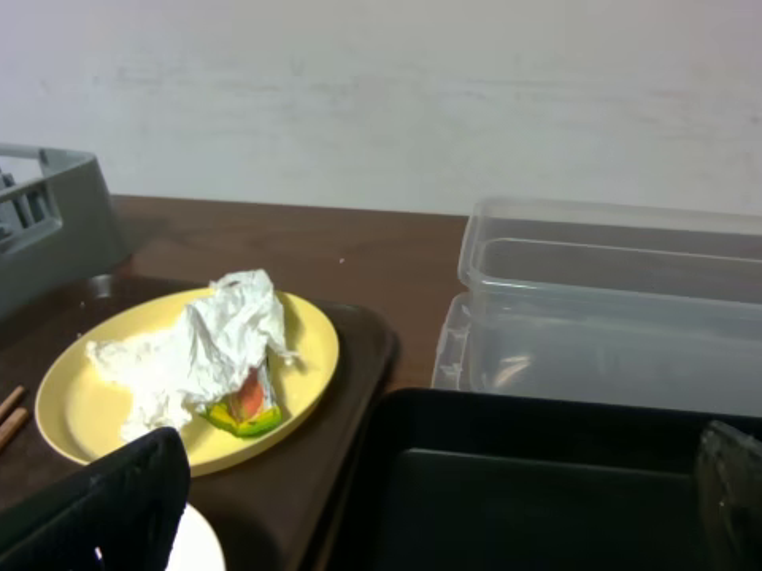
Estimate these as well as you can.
Which border of the image, right or left, is nearer to the black tray at (507, 482)? right
Which way should the gripper drift, right or left, to bump into the yellow plate at (83, 405)? left
After mirroring the image top-to-bottom, is the black tray at (507, 482) on the right or left side? right
